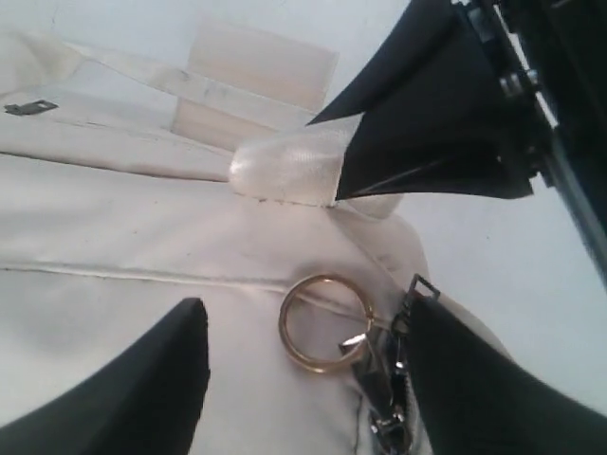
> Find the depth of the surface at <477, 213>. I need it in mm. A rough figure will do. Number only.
364
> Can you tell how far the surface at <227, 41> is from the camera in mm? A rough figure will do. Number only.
402
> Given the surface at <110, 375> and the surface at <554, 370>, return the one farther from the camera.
surface at <554, 370>
